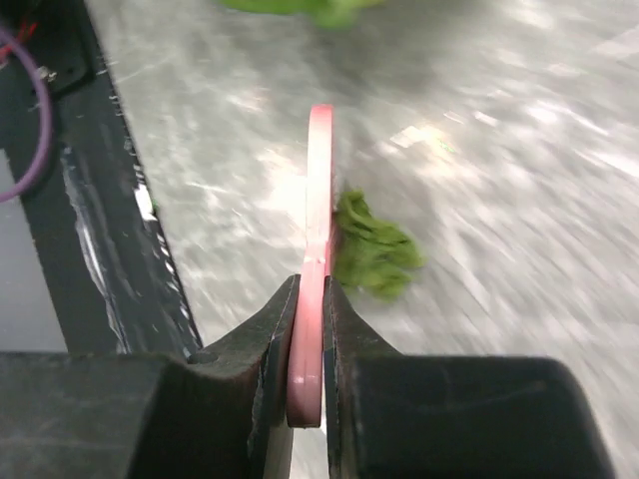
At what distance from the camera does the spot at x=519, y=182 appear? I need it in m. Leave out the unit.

0.259

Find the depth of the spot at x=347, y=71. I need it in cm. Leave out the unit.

28.5

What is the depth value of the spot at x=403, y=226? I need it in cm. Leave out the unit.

27.5

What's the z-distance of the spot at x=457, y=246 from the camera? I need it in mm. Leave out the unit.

267

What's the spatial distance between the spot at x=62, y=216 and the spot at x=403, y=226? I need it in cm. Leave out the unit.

28.6

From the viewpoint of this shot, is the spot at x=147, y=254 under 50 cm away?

Yes

